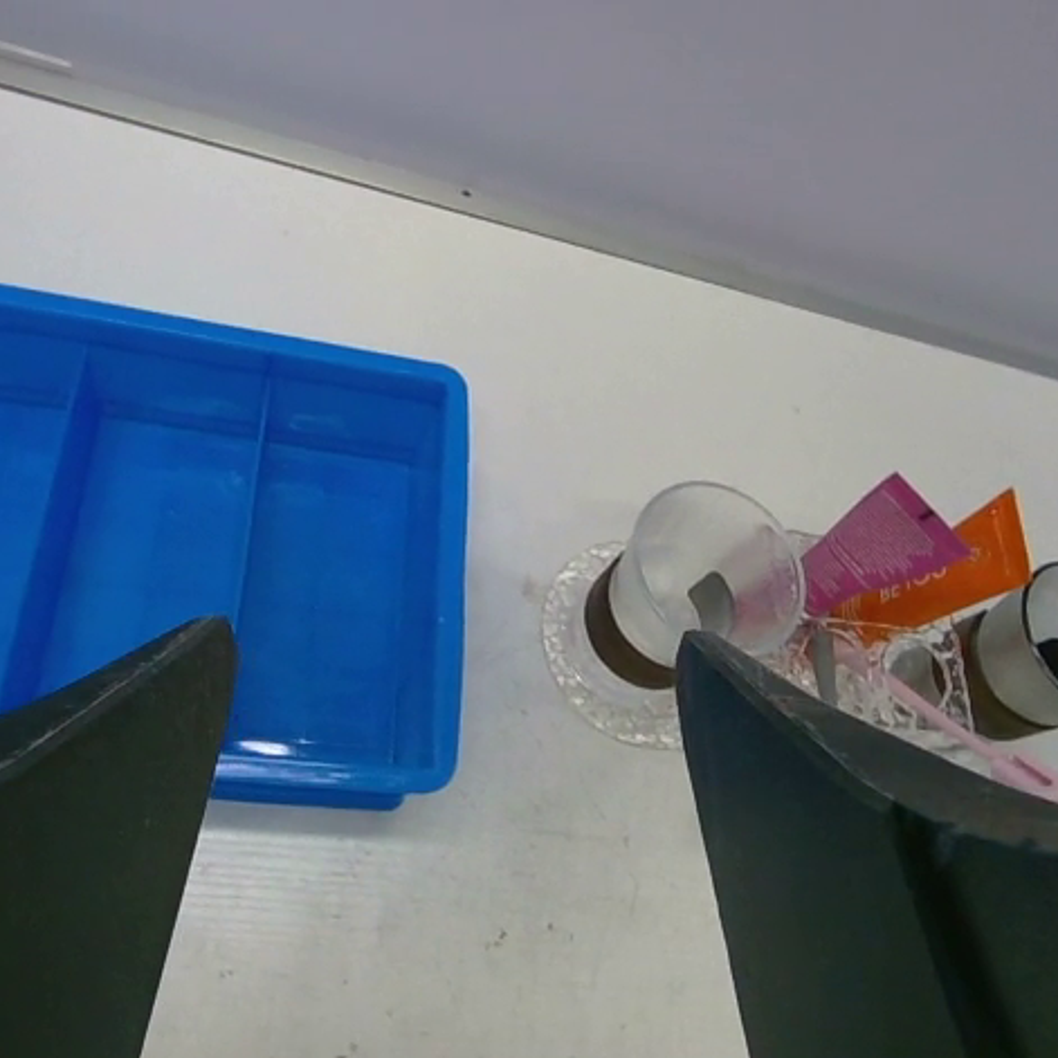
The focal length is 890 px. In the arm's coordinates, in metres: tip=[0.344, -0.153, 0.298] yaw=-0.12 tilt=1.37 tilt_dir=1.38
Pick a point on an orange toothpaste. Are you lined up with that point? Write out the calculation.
Orange toothpaste: pixel (996, 567)
Going straight down, the gripper lands at: (284, 863)
Offset right in the picture: about 0.274 m
Offset up in the picture: about 0.114 m
Picture right, in the arm's axes = (cos(yaw), sin(yaw)) = (cos(-0.12), sin(-0.12)) = (0.993, -0.120)
Picture up, in the arm's axes = (-sin(yaw), cos(yaw)) = (0.120, 0.993)
Move = offset right * picture right + offset up * picture up = 0.274 * (0.993, -0.120) + 0.114 * (0.120, 0.993) = (0.286, 0.080) m
Goal = tip + move = (0.344, -0.153) + (0.286, 0.080) = (0.630, -0.073) m
Distance to move = sqrt(0.286^2 + 0.080^2) = 0.297 m
Lined up (within 0.02 m)? 0.297 >= 0.02, so no
